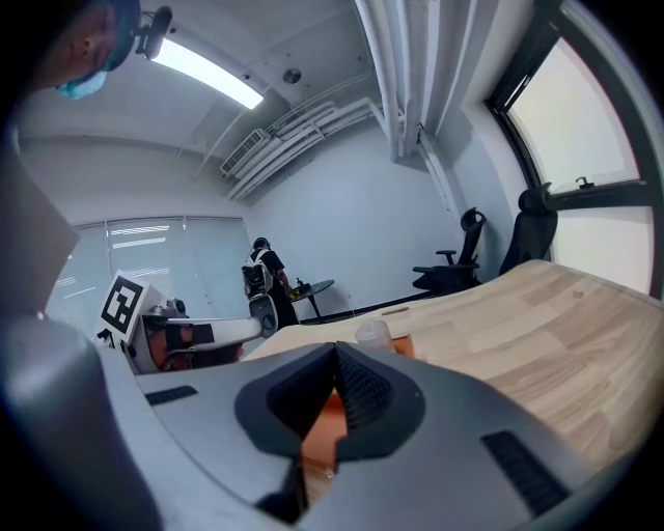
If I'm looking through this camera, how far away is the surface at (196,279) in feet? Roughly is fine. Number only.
6
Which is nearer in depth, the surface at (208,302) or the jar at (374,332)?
jar at (374,332)
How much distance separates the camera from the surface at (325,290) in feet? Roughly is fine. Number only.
8
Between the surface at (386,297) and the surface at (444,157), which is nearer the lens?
surface at (444,157)
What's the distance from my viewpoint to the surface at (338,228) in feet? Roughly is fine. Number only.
7
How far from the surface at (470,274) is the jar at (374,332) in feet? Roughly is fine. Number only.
4
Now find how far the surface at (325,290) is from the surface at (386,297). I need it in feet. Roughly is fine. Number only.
3
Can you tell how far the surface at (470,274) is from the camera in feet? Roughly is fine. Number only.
3
